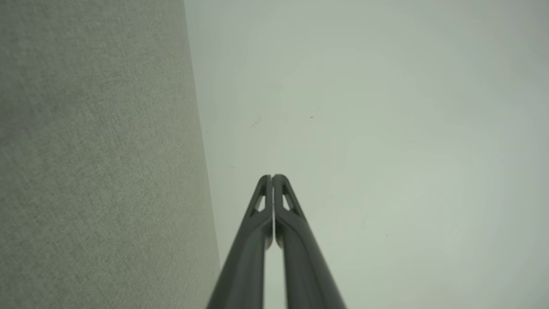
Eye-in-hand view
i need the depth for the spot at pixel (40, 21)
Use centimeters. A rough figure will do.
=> 10 cm
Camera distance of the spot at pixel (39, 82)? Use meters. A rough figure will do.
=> 0.10 m
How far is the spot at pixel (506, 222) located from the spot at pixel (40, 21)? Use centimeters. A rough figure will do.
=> 101 cm
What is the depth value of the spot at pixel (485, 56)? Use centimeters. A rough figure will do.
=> 48 cm
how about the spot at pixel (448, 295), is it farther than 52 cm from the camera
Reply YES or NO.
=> YES
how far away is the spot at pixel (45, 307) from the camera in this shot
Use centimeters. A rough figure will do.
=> 11 cm
